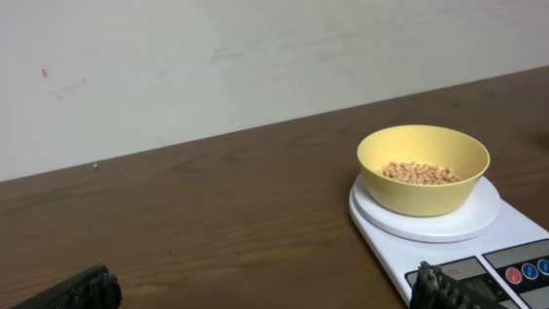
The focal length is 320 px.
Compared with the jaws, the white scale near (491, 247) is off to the right.
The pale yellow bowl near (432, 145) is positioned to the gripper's right.
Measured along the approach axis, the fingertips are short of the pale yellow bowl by 25.4 cm.
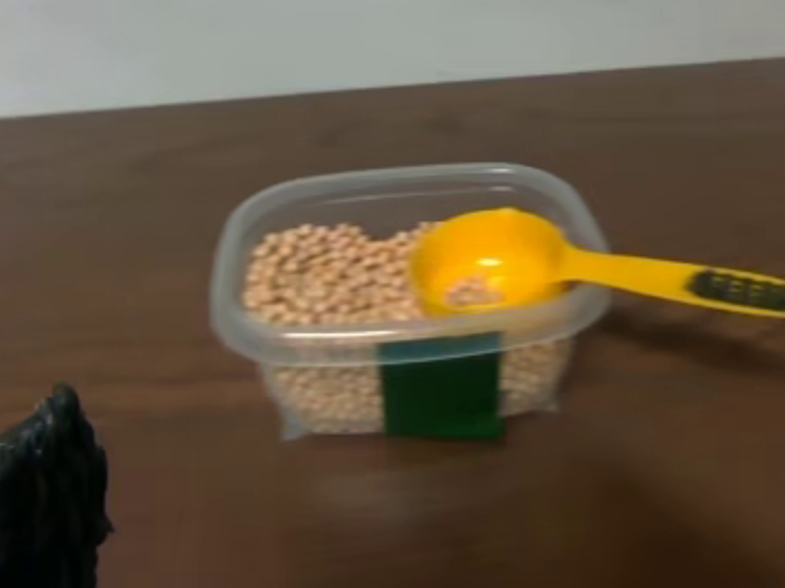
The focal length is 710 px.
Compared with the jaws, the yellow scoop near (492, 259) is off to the right.
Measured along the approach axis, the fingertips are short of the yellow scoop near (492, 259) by 20.0 cm.
